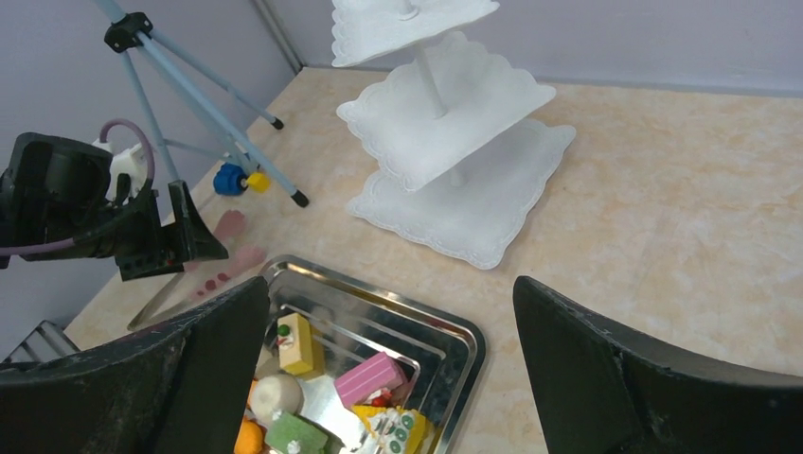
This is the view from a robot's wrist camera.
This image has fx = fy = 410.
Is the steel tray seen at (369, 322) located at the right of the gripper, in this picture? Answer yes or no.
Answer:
no
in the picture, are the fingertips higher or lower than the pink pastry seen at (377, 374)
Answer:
higher
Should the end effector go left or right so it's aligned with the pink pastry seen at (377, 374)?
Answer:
left
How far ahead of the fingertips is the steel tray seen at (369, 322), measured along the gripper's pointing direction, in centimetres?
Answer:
about 15.8 centimetres
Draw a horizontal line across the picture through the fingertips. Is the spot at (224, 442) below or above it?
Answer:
below
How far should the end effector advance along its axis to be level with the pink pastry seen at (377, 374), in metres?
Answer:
about 0.081 metres
